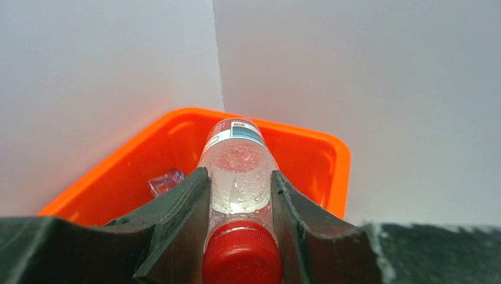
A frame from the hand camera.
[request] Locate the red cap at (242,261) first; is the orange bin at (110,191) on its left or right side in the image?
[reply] left
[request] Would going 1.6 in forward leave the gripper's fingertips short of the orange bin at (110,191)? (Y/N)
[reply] Y
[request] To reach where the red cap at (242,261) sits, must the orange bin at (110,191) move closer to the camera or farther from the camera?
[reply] closer
